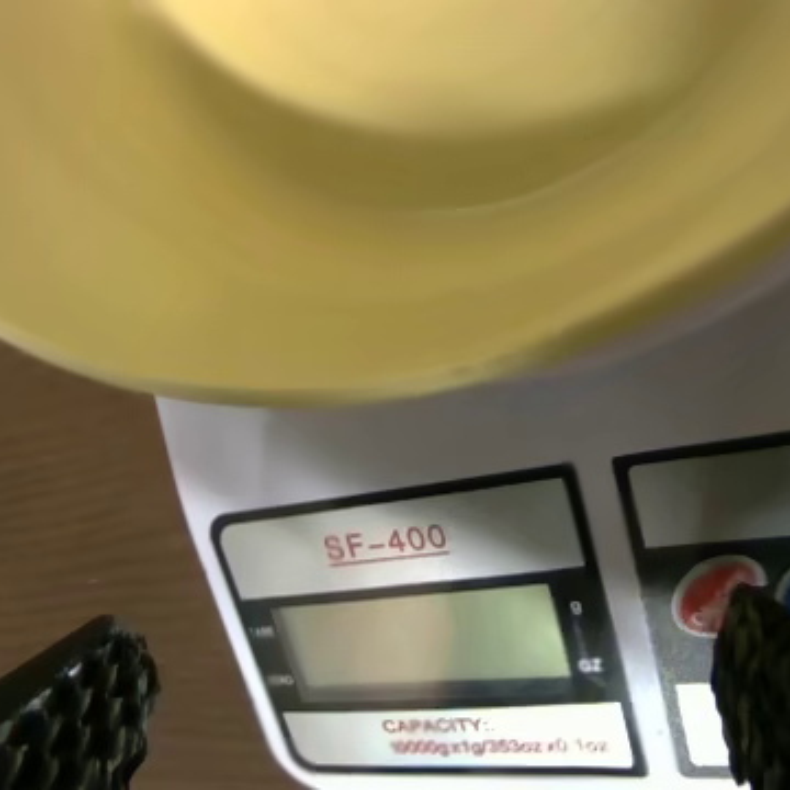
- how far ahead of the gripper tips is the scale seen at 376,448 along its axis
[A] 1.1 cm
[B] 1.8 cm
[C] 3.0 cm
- [C]
